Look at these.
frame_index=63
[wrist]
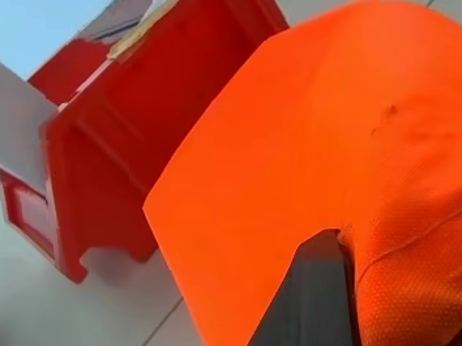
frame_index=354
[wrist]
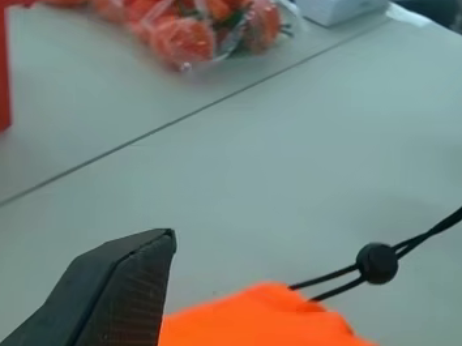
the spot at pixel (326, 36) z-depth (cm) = 53
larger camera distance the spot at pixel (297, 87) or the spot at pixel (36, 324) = spot at pixel (297, 87)
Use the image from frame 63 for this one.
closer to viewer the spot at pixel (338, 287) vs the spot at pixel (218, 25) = spot at pixel (338, 287)
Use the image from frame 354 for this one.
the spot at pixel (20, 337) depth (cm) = 7
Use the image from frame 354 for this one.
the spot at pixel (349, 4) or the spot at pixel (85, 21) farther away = spot at pixel (349, 4)
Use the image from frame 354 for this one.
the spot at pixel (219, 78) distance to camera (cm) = 41
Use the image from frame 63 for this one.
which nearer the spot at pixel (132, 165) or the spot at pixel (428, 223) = spot at pixel (428, 223)
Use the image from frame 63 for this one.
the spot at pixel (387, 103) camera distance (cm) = 10
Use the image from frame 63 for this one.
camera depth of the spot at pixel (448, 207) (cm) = 6
